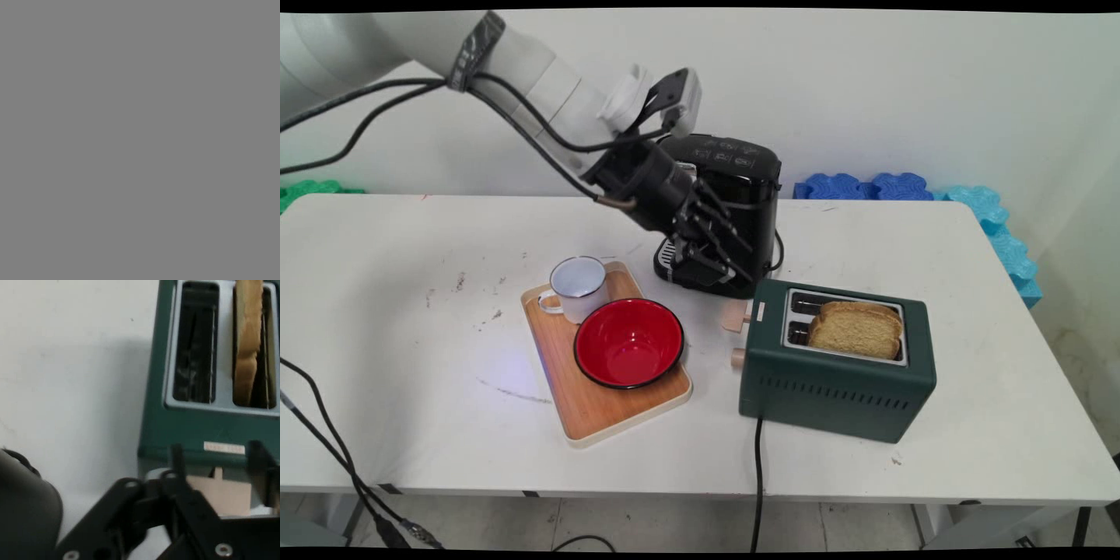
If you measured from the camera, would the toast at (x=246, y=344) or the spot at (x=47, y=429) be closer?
toast at (x=246, y=344)
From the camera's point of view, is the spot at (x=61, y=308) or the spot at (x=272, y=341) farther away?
spot at (x=61, y=308)
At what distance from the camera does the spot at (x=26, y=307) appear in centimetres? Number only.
55.4
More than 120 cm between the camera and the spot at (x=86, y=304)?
no
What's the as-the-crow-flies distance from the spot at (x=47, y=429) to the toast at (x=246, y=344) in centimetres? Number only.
28.9
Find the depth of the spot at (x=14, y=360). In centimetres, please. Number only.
51.2
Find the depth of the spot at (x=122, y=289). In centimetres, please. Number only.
56.4
